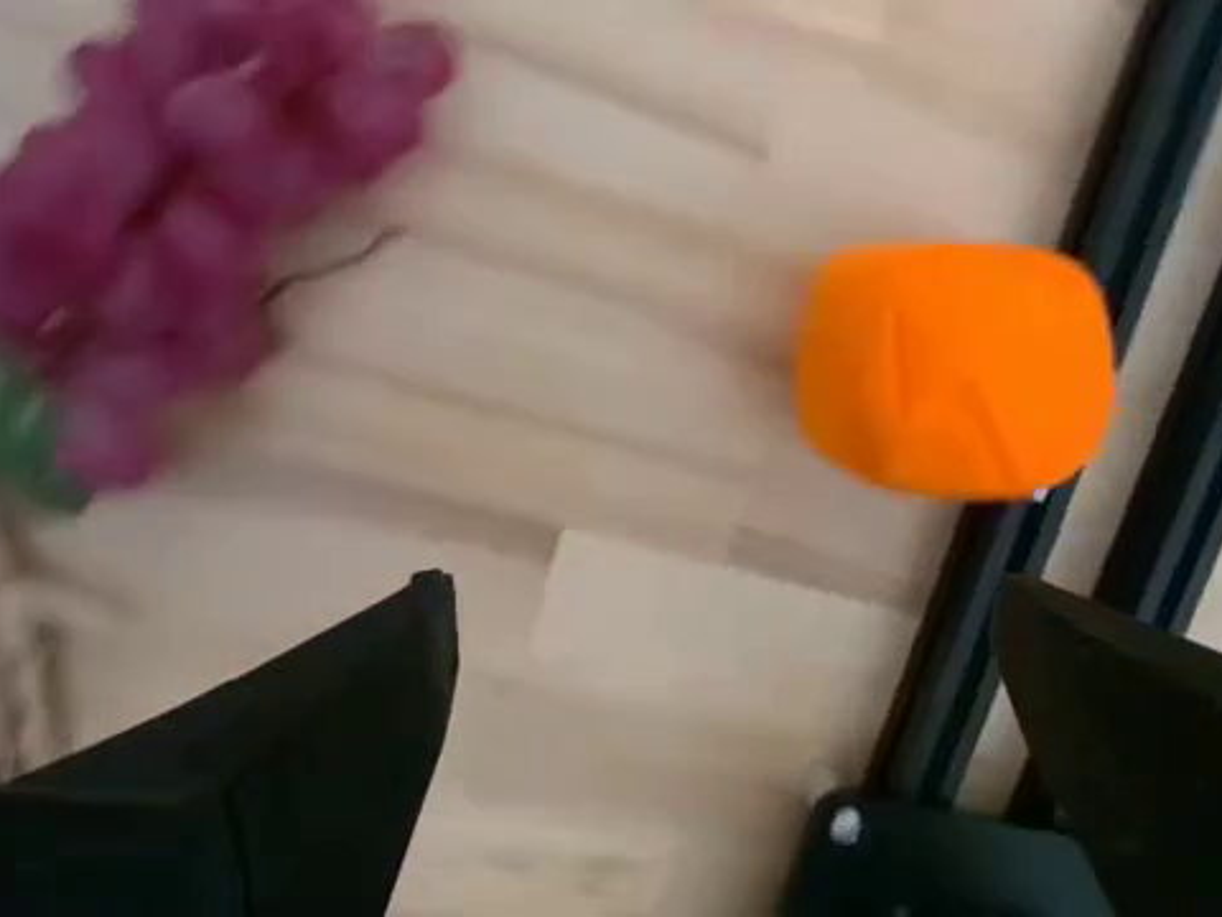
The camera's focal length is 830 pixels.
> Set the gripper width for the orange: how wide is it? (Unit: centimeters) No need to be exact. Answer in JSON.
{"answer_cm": 7}
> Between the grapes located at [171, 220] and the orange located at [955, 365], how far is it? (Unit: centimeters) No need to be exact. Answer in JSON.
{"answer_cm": 16}
